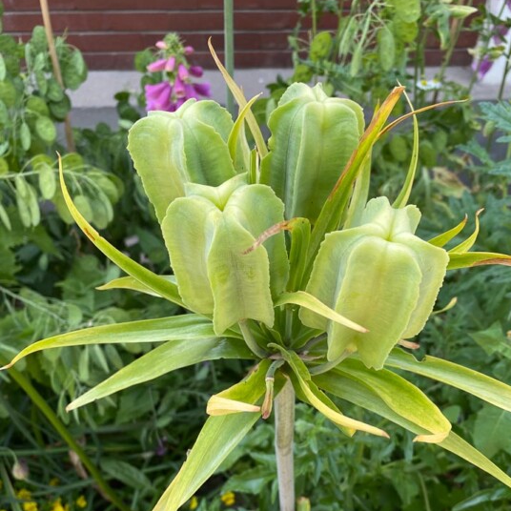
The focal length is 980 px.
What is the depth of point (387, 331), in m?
0.361
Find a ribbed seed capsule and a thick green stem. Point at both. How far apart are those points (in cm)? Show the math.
Ribbed seed capsule: at (376, 283), depth ≈ 34.7 cm
Thick green stem: at (288, 483), depth ≈ 52.2 cm
Gap in the image plane ≈ 9.7 cm
Depth gap = 52.2 - 34.7 = 17.5 cm
Total distance = sqrt(gap in the image plane^2 + depth gap^2) = sqrt(9.7^2 + 17.5^2) = 20.0 cm
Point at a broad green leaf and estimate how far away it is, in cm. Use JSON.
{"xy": [386, 412], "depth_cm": 40.9}
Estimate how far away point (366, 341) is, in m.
0.372
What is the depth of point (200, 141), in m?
0.369
